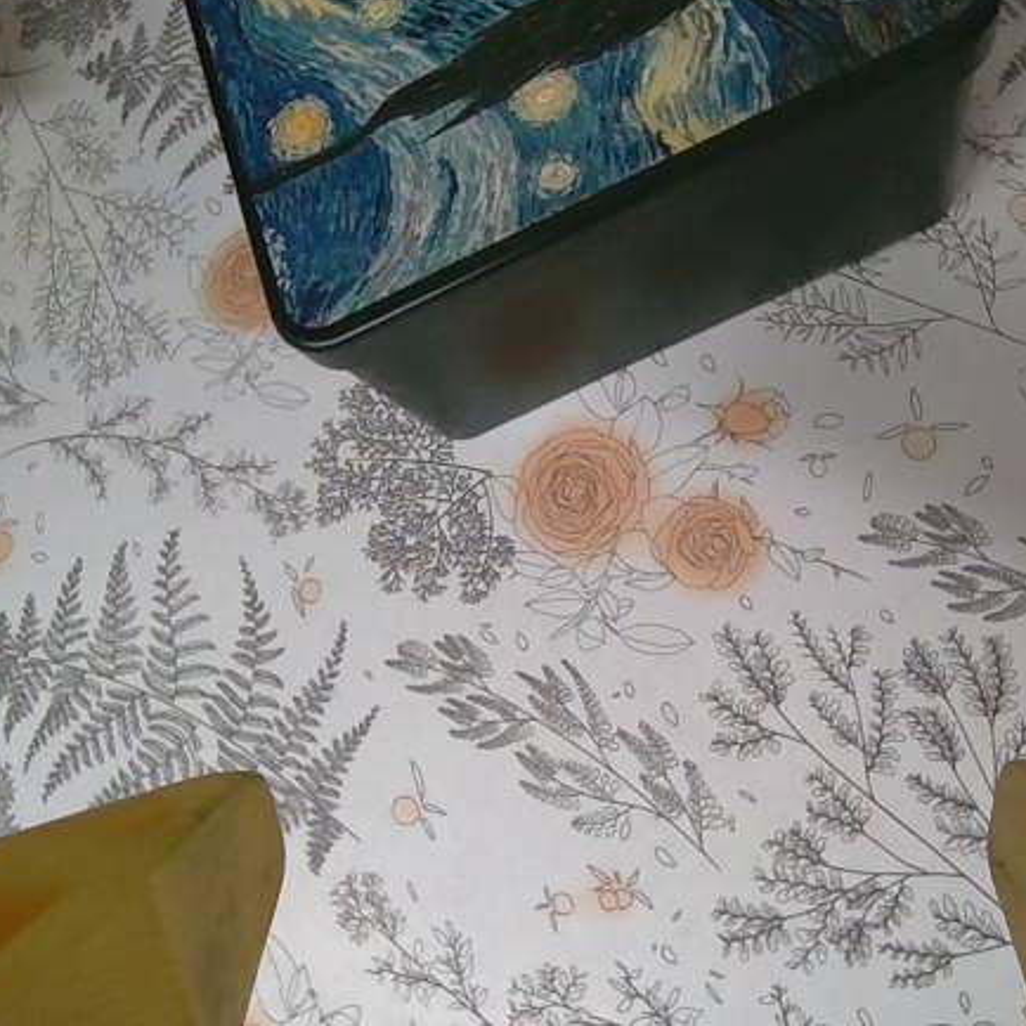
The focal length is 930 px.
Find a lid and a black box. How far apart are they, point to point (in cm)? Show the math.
Lid: pixel (445, 67), depth ~ 22.0 cm
Black box: pixel (547, 128), depth ~ 20.9 cm
Gap across the image ~ 3.2 cm
Depth gap = 22.0 - 20.9 = 1.1 cm
Total distance = sqrt(gap across the image**2 + depth gap**2) = sqrt(3.2**2 + 1.1**2) = 3.4 cm
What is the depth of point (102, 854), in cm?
7.3
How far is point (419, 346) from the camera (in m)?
0.222
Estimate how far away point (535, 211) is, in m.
0.204
